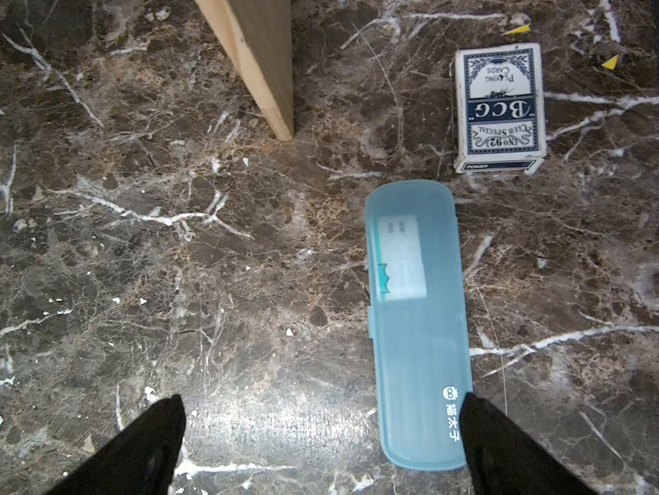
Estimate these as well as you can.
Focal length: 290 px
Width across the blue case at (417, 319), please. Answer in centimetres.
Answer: 7.8 centimetres
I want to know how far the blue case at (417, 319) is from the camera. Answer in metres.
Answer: 0.234 metres
